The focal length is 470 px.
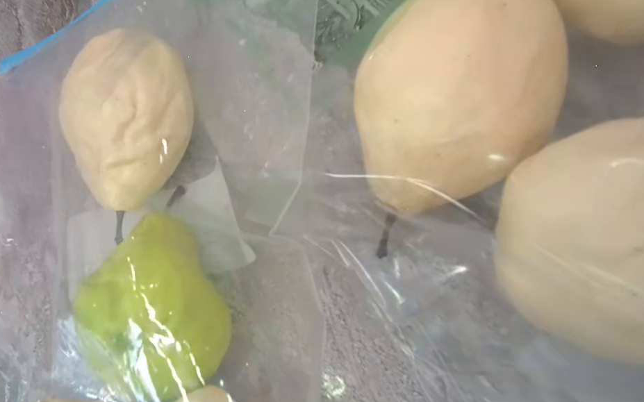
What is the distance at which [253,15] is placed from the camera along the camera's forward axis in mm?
290

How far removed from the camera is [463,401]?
0.21 m

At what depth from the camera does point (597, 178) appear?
0.545ft

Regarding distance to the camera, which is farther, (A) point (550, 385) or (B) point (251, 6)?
(B) point (251, 6)

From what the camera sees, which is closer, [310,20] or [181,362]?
[181,362]

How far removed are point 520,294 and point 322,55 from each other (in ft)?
0.50

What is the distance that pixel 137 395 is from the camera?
0.619 feet

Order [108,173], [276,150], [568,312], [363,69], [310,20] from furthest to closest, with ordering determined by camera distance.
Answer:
[310,20]
[276,150]
[108,173]
[363,69]
[568,312]

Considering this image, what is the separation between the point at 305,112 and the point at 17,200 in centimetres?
20.5

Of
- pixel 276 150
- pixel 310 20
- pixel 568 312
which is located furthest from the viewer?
pixel 310 20

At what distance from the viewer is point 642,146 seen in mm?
166

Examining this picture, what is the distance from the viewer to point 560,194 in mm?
170

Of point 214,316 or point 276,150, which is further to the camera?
point 276,150

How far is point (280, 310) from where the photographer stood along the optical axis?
235mm

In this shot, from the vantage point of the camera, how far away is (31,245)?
27.3 centimetres

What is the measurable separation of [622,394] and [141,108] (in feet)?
0.74

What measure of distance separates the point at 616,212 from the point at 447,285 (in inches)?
3.04

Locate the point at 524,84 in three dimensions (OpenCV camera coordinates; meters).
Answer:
(0.064, -0.037, 0.187)

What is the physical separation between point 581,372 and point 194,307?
0.496ft

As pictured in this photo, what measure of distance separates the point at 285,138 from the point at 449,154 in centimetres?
9.8

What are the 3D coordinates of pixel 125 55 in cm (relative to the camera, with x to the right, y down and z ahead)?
(-10.3, -7.2, 22.9)

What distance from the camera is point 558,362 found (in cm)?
21.3

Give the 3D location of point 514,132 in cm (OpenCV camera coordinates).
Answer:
(6.3, -2.2, 19.0)
